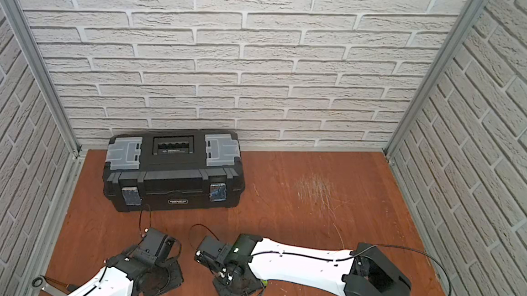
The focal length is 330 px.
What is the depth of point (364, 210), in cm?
106.9
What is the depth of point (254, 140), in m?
1.243
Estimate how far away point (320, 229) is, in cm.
103.3
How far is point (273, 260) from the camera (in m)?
0.575
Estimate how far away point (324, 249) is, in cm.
55.7
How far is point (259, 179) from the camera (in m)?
1.147
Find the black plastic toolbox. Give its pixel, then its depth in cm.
(159, 171), 93.4 cm
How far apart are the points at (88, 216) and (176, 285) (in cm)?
42.4
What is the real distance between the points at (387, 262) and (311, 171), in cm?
67.8
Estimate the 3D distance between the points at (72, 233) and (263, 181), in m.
0.636
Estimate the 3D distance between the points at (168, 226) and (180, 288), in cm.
20.2
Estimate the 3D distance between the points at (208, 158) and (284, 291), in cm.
42.5
